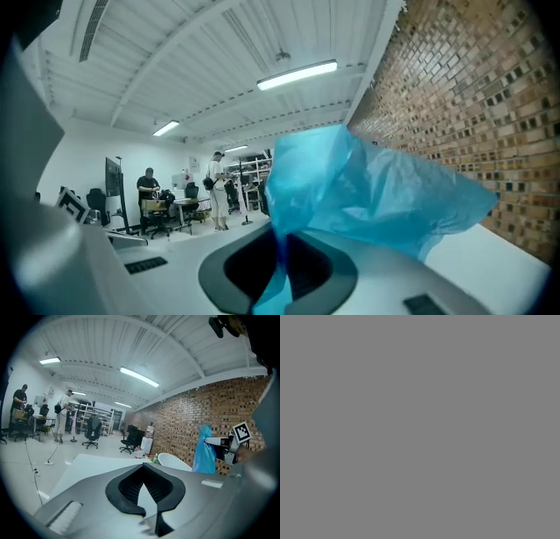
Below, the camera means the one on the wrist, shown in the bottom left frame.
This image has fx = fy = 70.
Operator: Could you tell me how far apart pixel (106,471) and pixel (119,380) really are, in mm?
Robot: 3020 millimetres
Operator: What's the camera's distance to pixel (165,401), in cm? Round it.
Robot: 224 centimetres
